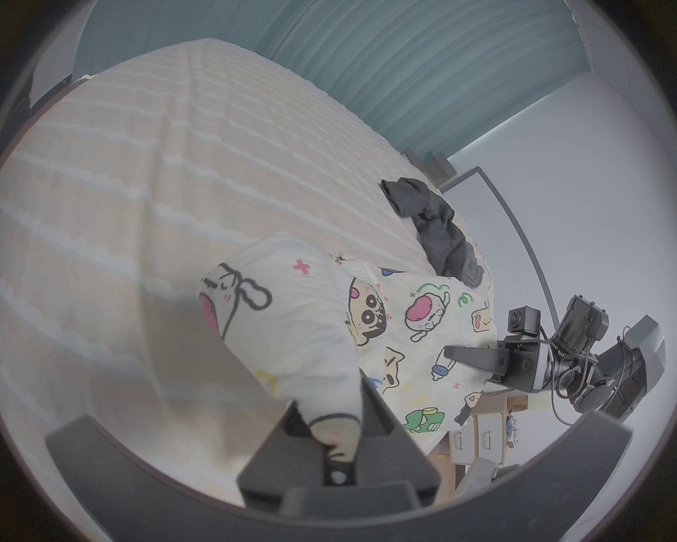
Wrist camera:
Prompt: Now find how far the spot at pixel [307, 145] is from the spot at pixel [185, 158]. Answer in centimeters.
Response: 27.5 centimeters

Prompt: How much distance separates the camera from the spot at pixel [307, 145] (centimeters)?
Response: 36.6 centimeters

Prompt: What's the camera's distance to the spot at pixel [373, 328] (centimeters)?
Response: 15.4 centimeters

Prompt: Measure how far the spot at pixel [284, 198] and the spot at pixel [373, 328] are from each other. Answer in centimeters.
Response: 22.0 centimeters

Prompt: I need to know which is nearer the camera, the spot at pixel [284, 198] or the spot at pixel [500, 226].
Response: The spot at pixel [284, 198]

